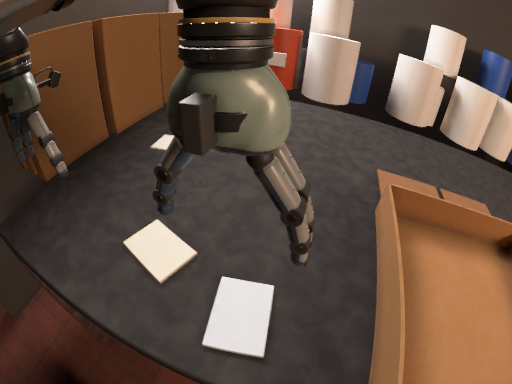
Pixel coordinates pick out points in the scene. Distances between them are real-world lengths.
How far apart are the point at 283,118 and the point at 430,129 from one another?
84.99 inches

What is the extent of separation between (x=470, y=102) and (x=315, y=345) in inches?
59.39

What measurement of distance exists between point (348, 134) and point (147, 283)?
37.05 inches

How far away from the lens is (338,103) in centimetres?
132.8

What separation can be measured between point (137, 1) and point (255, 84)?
1.721 meters

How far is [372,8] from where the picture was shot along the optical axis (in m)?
1.337

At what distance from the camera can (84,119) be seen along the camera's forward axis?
2.353ft

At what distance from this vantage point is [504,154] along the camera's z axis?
3.538 feet

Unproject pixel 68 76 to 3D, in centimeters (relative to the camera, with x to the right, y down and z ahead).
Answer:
(-59.9, -36.9, 58.9)

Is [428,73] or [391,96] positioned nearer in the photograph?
[428,73]

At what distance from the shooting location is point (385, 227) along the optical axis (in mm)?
511

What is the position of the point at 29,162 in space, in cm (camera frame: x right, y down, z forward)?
(-77.1, -10.0, 61.0)

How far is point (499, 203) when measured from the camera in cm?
72.1

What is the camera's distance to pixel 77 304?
0.362m

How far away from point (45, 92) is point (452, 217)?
4.043 ft

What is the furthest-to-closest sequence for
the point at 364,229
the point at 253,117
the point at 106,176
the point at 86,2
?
1. the point at 86,2
2. the point at 106,176
3. the point at 364,229
4. the point at 253,117

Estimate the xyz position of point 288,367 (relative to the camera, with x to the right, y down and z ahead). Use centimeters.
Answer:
(5.1, 27.6, 32.8)

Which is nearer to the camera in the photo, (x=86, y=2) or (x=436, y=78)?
(x=86, y=2)

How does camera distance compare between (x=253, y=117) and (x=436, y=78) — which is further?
(x=436, y=78)

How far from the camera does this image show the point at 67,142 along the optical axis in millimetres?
672

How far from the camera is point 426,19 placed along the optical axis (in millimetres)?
1223

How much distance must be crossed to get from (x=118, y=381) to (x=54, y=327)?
1.548 ft

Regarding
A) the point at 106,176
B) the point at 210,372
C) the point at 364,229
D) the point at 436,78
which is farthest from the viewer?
the point at 436,78
